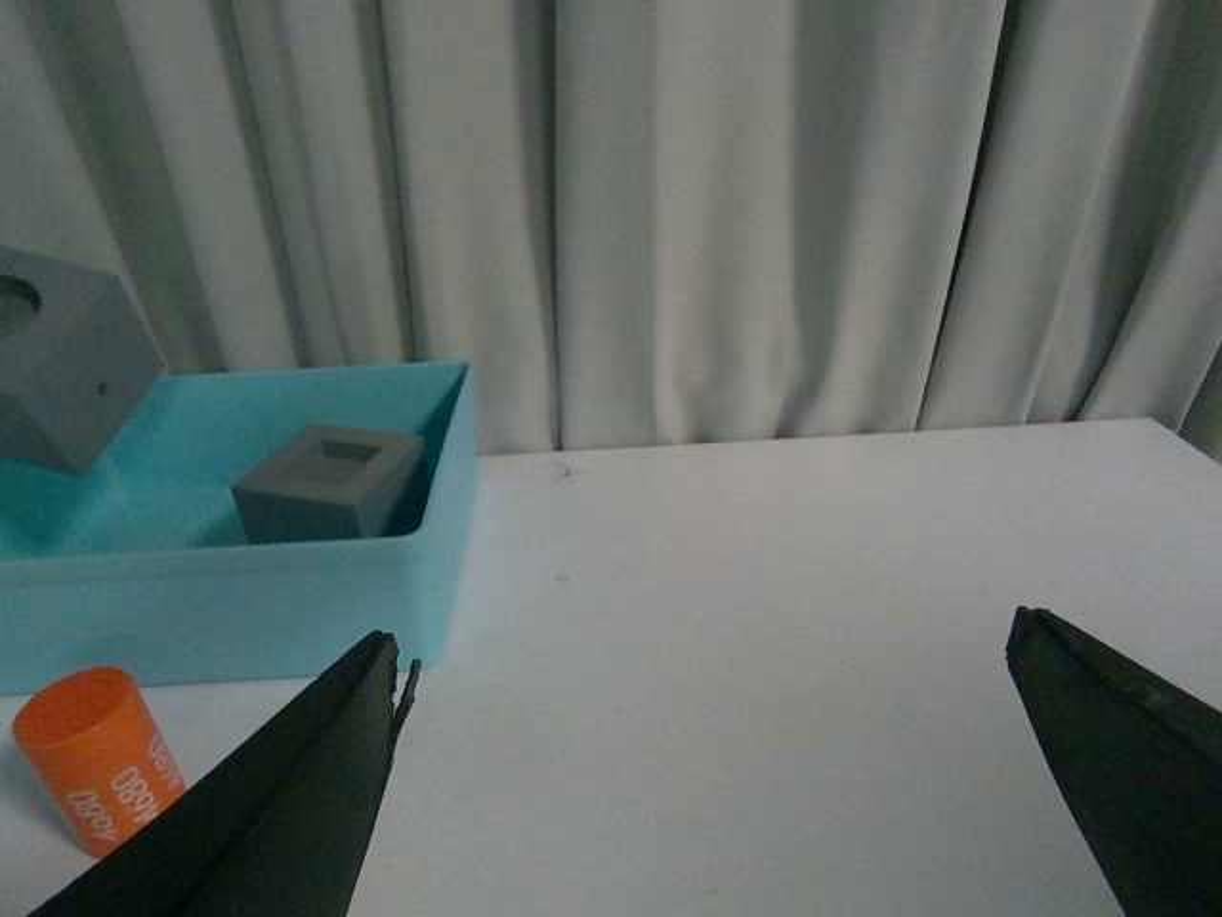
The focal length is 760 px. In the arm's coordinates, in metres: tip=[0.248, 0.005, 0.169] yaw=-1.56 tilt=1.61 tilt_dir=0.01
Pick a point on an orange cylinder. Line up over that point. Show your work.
Orange cylinder: pixel (86, 734)
Where the gripper would land: below the image
Gap right in the image ≈ -0.242 m
Gap up in the image ≈ 0.155 m
Image right, in the arm's axes = (cos(yaw), sin(yaw)) = (cos(-1.56), sin(-1.56)) = (0.011, -1.000)
Image up, in the arm's axes = (-sin(yaw), cos(yaw)) = (1.000, 0.011)
Move = gap right × image right + gap up × image up = -0.242 × (0.011, -1.000) + 0.155 × (1.000, 0.011) = (0.152, 0.244) m
Goal = tip + move = (0.248, 0.005) + (0.152, 0.244) = (0.400, 0.249) m
Length of the move = √(0.152² + 0.244²) = 0.287 m
Lined up already (within 0.02 m)? 0.287 ≥ 0.02, so no
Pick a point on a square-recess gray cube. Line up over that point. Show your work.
Square-recess gray cube: pixel (337, 482)
Where the gripper would land: below the image
Gap right in the image ≈ -0.196 m
Gap up in the image ≈ 0.356 m
Image right, in the arm's axes = (cos(yaw), sin(yaw)) = (cos(-1.56), sin(-1.56)) = (0.011, -1.000)
Image up, in the arm's axes = (-sin(yaw), cos(yaw)) = (1.000, 0.011)
Move = gap right × image right + gap up × image up = -0.196 × (0.011, -1.000) + 0.356 × (1.000, 0.011) = (0.354, 0.200) m
Goal = tip + move = (0.248, 0.005) + (0.354, 0.200) = (0.602, 0.205) m
Length of the move = √(0.354² + 0.200²) = 0.407 m
Lined up already (within 0.02 m)? 0.407 ≥ 0.02, so no
